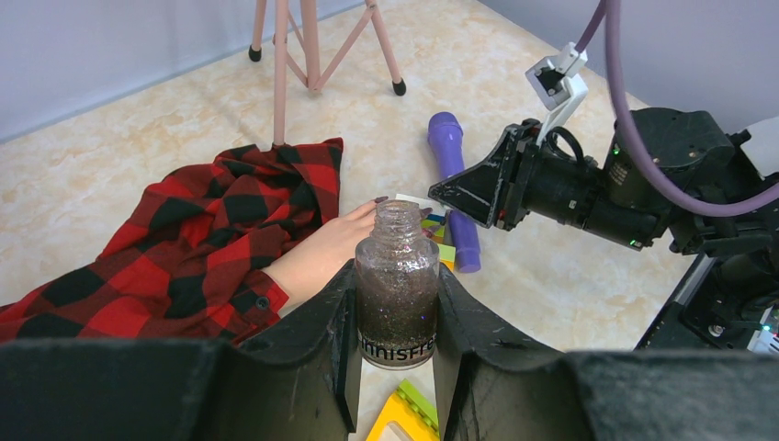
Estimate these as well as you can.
Q: Would getting the purple toy microphone at (445, 130) to the bottle at (396, 261) involve moving it closer to the camera or farther from the camera?
[a] farther
[b] closer
A: b
Q: Compared with 0.045 m, is the bottle at (396, 261) narrower?
[a] Yes
[b] No
A: a
Q: The bottle at (396, 261) won't move. To reach it, does the purple toy microphone at (445, 130) go up or down in the image?
[a] up
[b] down
A: b
